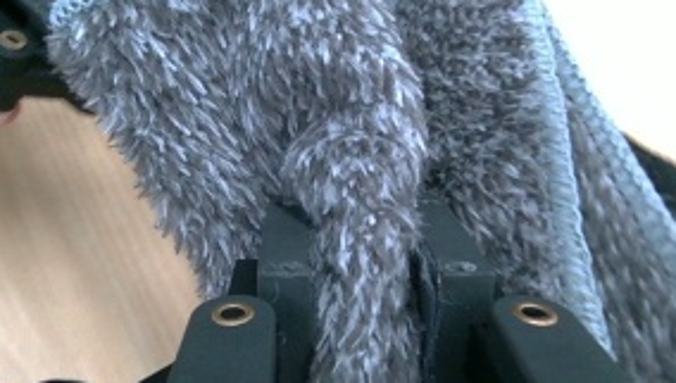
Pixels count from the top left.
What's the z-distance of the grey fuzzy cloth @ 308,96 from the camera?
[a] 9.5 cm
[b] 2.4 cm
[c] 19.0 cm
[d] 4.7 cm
a

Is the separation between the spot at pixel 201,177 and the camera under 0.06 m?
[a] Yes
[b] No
b

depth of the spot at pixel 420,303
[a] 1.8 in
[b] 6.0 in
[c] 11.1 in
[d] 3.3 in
d

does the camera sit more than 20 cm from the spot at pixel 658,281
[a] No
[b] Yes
a

